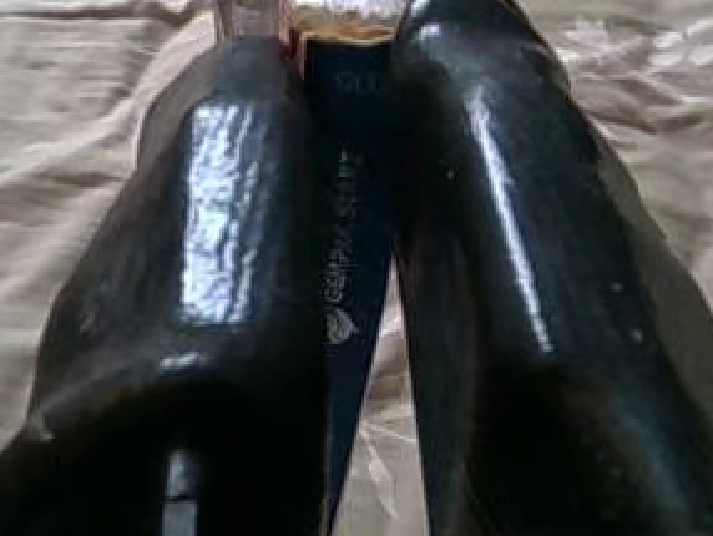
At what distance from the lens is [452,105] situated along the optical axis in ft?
0.242

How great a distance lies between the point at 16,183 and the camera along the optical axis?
51.3cm

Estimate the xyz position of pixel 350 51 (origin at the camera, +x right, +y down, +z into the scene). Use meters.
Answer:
(-0.001, -0.019, 0.085)

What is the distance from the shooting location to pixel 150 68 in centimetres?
55.9

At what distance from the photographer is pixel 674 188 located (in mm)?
505

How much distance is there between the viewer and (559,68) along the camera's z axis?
8.1cm

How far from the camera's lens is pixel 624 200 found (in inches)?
3.06

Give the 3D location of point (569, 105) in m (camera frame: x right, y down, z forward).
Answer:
(0.016, -0.012, 0.076)

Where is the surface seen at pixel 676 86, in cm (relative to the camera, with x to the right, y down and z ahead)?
(17.5, -10.0, 54.4)

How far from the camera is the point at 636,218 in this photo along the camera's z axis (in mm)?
79

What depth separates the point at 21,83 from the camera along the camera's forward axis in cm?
55.6

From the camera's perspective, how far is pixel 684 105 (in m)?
0.534
